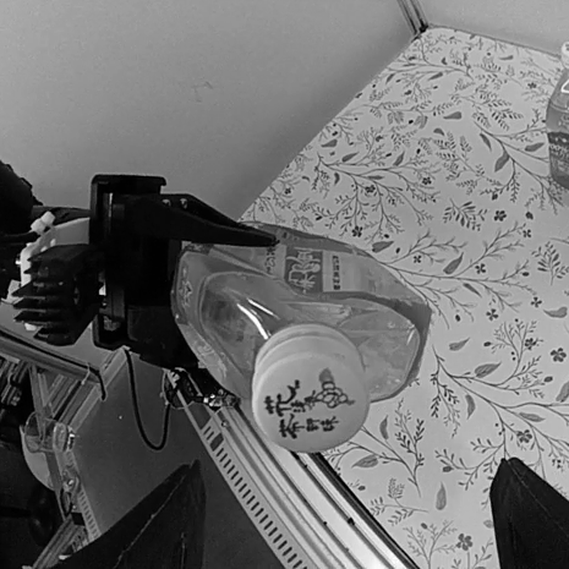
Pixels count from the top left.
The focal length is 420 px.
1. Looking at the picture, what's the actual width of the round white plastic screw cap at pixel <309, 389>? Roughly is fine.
3 centimeters
